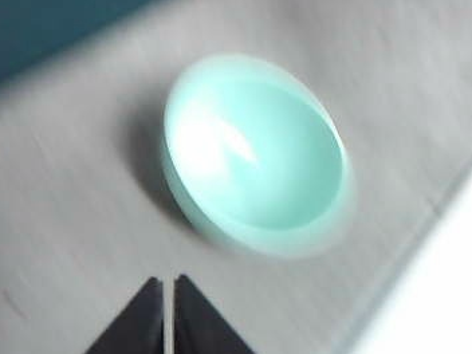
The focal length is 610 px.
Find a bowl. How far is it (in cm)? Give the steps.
Location: (256, 166)
Endpoints: (162, 155), (346, 155)
Apparent span = 346 - 162 = 184 px
Physical span ≈ 12.4 cm
Distance from the camera = focal length · physical span / apparent span = 610 · 12.4 / 184 = 41.1 cm
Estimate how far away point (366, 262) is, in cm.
42.5
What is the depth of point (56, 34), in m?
0.425
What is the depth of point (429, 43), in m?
0.562
